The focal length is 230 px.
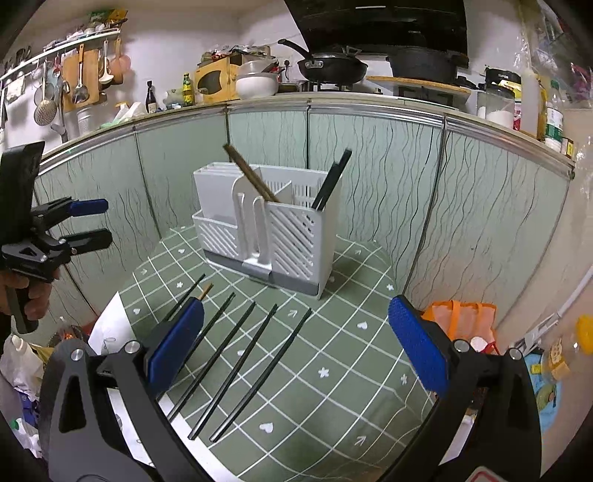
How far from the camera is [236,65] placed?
0.961m

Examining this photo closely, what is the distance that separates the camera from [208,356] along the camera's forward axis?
266 millimetres

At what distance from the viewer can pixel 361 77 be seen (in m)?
0.802

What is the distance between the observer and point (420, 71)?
55.2 centimetres

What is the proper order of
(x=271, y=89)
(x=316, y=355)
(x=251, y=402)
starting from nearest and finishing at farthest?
(x=251, y=402), (x=316, y=355), (x=271, y=89)

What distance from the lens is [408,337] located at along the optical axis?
8.8 cm

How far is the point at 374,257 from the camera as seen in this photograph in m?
0.443

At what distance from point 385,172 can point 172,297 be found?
637 mm

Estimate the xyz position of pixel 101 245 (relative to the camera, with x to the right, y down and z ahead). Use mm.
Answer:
(-163, 7, 143)

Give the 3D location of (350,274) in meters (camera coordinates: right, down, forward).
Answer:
(0.103, 0.069, 0.405)

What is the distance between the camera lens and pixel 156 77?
3.085 ft

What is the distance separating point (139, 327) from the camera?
0.291 metres

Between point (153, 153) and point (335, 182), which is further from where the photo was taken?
point (153, 153)

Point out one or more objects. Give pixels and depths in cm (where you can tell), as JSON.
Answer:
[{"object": "wood stick", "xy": [205, 290], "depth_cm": 36.4}, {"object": "wall rail", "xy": [63, 46]}]

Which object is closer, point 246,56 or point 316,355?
point 316,355

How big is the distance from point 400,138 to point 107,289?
1.194 metres

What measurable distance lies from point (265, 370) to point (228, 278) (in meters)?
0.194

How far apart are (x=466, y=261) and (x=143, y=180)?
115.6 centimetres
